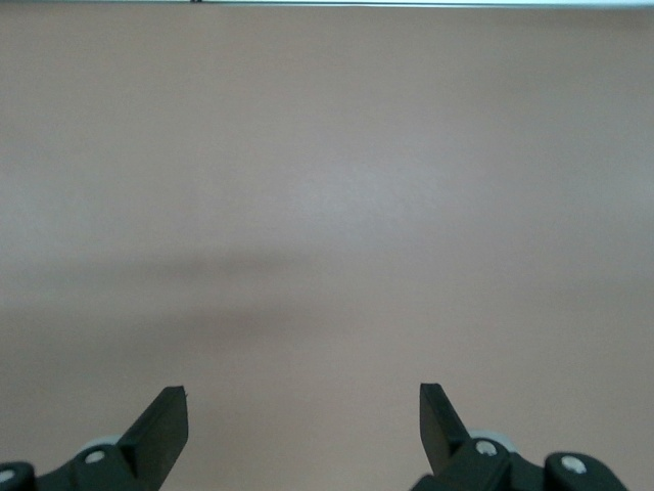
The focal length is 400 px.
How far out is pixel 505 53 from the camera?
1.791 feet

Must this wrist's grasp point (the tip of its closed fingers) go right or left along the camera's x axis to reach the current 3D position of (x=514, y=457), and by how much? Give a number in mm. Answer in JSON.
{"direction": "right", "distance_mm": 60}

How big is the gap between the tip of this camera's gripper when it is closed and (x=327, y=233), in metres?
0.39

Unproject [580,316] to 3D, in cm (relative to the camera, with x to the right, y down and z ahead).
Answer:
(37.1, 10.2, 57.8)

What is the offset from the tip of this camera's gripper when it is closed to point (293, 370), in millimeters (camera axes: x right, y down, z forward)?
(-40, 116, 398)

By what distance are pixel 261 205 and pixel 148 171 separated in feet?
0.51

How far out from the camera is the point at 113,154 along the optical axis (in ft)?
1.72

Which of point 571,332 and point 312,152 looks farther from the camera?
point 571,332

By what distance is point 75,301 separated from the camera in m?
0.54

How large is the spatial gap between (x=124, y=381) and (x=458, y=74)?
2.071ft

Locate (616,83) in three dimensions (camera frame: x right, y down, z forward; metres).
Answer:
(0.409, -0.233, 0.558)

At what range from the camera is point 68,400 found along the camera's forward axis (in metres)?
0.55

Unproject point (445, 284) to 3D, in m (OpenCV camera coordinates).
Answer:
(0.165, 0.054, 0.564)

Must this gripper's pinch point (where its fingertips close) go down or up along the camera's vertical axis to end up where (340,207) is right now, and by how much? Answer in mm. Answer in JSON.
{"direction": "up", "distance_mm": 115}

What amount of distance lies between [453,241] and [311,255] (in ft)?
0.66

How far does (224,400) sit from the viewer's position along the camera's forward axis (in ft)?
1.83

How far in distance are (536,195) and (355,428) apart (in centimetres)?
42.5

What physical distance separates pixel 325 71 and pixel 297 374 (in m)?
0.42

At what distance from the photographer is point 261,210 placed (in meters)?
0.54

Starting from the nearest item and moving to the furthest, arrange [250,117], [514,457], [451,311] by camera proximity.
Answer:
[514,457] < [250,117] < [451,311]

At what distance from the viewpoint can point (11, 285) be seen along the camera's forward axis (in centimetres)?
53.0

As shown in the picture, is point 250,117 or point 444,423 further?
point 250,117

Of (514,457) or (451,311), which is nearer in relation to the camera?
(514,457)

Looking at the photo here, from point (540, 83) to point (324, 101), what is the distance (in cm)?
30.5

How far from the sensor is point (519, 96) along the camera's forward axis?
551 millimetres

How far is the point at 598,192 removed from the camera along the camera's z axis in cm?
56.7

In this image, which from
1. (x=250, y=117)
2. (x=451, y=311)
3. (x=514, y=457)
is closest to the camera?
(x=514, y=457)
